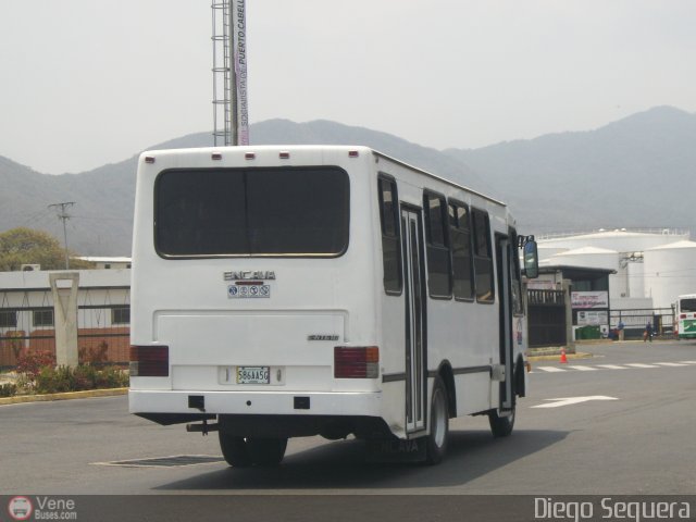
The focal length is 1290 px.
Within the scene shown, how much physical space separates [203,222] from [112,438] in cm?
728

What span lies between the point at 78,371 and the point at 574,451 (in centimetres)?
1820

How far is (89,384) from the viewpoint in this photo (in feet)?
102

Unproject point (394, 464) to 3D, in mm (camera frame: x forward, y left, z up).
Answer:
(14531, -519, -2289)

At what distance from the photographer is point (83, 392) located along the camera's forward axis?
30.4m

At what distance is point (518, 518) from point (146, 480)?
5048 millimetres

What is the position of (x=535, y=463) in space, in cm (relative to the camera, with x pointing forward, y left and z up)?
(1430, -207, -224)

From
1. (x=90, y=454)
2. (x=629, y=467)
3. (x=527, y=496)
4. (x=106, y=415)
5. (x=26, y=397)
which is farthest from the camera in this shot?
(x=26, y=397)

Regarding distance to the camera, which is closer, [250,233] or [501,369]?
[250,233]

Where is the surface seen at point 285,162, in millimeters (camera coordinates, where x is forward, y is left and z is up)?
(12875, 622, 979)

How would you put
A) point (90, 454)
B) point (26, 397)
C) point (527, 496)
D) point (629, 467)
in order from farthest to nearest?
1. point (26, 397)
2. point (90, 454)
3. point (629, 467)
4. point (527, 496)

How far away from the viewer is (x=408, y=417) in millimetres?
13336

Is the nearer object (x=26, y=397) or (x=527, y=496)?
(x=527, y=496)

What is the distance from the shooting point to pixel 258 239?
12859mm

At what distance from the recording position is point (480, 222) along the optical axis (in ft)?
54.9

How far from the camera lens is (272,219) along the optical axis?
1285 centimetres

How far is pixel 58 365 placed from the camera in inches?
1264

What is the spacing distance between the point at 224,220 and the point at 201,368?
1495 mm

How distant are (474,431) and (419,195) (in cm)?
644

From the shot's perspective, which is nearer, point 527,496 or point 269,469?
point 527,496

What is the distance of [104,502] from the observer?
11586 mm

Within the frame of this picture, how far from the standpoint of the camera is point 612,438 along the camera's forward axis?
17.0m

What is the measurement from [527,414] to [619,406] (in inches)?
87.0
